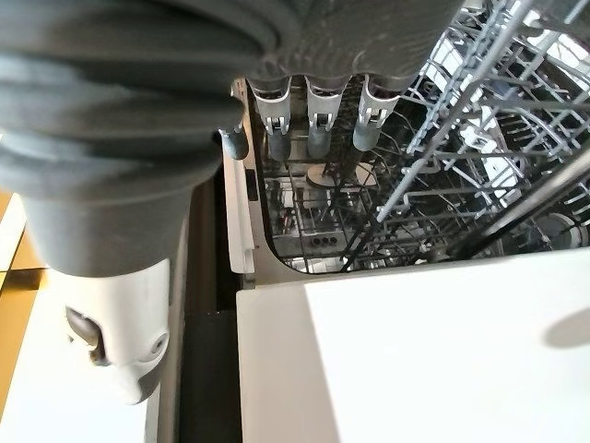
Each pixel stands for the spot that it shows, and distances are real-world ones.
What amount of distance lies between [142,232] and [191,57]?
34 mm

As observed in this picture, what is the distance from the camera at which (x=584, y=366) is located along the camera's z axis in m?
0.13

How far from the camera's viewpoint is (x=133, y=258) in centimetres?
6.3

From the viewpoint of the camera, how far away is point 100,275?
62 mm

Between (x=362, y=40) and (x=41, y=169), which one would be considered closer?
(x=41, y=169)

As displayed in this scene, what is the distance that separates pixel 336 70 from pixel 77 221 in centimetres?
7.0

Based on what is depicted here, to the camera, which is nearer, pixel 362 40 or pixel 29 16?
pixel 29 16

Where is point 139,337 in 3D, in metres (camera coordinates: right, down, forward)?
(-0.037, 0.026, 0.076)

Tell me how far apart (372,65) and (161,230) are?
0.219ft

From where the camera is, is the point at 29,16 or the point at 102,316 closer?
the point at 29,16

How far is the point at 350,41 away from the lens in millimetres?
68

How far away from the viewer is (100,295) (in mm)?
65

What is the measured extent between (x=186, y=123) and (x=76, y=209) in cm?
2.5

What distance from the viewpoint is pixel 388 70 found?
79mm

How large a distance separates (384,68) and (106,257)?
0.269 feet

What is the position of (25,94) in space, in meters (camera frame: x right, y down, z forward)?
(-0.038, -0.021, 0.043)

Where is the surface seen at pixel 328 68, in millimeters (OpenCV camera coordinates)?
(12, -43, 75)

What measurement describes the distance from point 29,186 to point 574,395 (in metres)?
0.20

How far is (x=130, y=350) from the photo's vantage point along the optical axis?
76 mm

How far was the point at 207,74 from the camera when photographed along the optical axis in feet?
0.18

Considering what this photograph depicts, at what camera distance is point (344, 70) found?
3.01 inches
